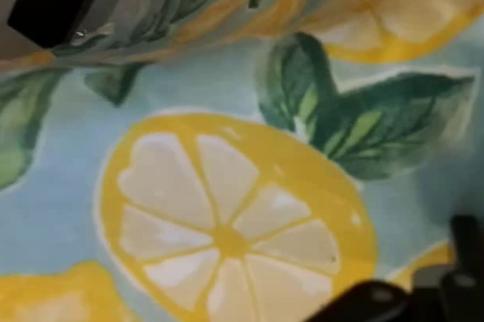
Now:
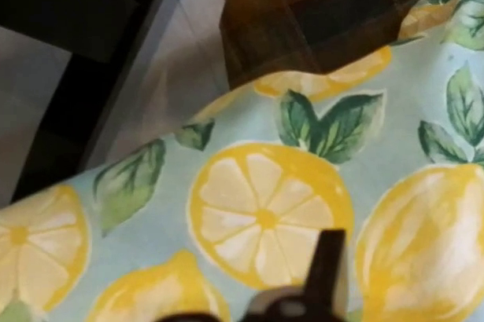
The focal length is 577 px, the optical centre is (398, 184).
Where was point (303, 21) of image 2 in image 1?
out of view
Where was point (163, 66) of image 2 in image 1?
out of view
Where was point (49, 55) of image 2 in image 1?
out of view
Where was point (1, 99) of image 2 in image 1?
out of view
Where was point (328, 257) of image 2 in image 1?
on the gripper
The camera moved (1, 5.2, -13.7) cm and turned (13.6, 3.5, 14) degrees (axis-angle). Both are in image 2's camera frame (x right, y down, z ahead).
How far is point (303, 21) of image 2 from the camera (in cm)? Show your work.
In image 1: out of view, so can't triangulate
Estimated depth ≈ 58.4 cm
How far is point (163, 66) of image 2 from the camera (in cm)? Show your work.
In image 1: out of view, so can't triangulate
Estimated depth ≈ 111.4 cm
